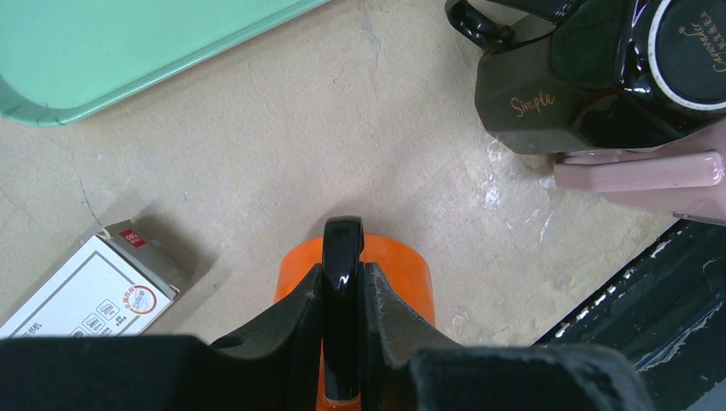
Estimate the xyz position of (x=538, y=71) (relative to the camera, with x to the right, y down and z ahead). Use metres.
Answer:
(0.074, -0.060, 0.159)

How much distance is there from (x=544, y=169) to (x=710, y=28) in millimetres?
125

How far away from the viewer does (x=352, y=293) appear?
0.424ft

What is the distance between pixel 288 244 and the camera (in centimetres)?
23.8

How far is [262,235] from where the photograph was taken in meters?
0.236

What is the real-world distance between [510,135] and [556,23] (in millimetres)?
67

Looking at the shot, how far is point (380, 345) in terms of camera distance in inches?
2.84

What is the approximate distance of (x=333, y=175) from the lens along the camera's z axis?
0.231 meters

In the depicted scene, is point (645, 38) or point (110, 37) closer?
point (645, 38)

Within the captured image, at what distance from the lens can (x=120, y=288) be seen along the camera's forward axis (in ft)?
0.657

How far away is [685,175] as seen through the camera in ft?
0.533

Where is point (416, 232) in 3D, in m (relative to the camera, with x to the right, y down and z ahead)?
(0.031, 0.015, 0.241)

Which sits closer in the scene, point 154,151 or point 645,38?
point 645,38

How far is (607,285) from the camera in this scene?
0.256 meters

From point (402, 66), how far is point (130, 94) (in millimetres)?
156

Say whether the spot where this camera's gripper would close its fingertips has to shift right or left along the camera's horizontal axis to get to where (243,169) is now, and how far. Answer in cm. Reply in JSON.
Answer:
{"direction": "left", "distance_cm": 7.0}

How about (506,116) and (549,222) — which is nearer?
(506,116)

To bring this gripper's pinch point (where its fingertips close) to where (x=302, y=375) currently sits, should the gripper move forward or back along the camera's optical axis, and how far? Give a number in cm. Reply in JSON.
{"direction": "back", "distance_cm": 6.5}

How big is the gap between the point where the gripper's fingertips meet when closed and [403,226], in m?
0.098

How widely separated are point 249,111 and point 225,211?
2.50 inches

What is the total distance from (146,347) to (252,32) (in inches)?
8.10

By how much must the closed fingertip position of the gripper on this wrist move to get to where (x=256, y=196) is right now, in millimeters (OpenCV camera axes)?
(-63, -33, 83)

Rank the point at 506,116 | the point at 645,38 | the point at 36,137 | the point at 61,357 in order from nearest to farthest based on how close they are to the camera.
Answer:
the point at 61,357 < the point at 645,38 < the point at 506,116 < the point at 36,137

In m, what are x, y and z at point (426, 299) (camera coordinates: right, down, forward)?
(0.028, 0.044, 0.180)

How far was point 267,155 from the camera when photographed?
22.7 cm

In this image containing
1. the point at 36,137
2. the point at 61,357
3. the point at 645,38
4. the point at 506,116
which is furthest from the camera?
the point at 36,137

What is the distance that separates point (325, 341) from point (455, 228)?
0.144 meters
